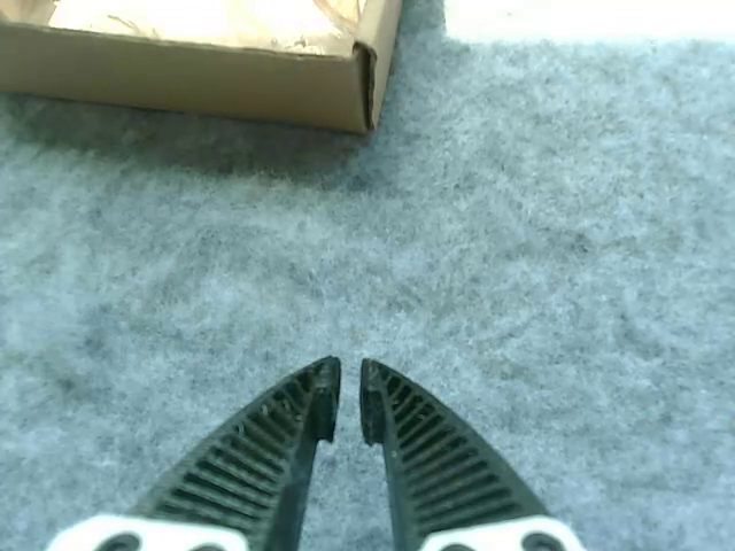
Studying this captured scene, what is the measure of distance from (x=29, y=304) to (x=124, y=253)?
0.111ft

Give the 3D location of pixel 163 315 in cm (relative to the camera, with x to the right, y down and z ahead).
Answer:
(-6.8, 1.2, 16.4)

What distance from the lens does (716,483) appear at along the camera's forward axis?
13.9cm

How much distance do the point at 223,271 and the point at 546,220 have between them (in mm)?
105

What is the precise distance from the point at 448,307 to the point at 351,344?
32mm

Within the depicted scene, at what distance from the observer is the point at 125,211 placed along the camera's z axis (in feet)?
0.578

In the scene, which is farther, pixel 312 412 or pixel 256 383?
pixel 256 383

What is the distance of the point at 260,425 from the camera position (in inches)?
4.06

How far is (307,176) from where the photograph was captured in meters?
0.176

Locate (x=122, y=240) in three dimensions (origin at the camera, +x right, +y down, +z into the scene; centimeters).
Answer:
(-8.6, -1.2, 17.3)

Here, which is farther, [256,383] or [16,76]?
[16,76]

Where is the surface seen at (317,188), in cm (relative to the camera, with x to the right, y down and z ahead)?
(-2.1, -3.0, 17.5)

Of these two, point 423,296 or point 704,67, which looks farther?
point 704,67

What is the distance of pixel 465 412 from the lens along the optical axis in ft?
0.492

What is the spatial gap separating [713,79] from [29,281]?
242 millimetres

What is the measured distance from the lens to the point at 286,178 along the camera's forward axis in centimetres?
17.7

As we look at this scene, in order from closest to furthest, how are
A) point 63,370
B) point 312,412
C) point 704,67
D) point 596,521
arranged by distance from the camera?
point 312,412 < point 596,521 < point 63,370 < point 704,67

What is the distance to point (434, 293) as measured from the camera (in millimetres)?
161

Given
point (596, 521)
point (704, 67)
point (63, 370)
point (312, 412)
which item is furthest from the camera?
point (704, 67)

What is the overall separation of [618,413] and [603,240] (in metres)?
0.053

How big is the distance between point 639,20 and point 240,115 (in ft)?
0.487

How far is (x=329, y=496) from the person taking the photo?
0.472 feet

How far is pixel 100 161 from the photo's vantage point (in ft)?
0.601
